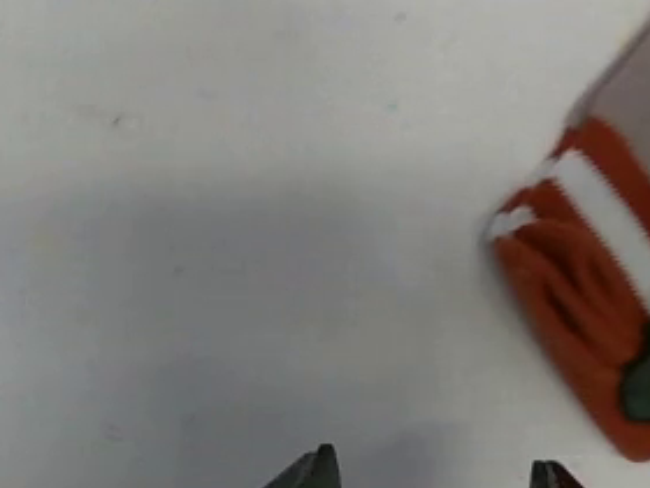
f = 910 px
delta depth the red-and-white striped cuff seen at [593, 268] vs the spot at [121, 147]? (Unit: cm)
2.9cm

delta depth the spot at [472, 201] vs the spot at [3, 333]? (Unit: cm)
3.6cm

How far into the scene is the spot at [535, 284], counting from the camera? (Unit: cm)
19.1cm

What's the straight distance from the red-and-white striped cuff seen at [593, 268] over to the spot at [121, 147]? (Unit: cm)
9.9cm

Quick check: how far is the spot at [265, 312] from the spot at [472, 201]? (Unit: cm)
5.1cm

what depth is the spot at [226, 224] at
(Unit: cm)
17.4cm

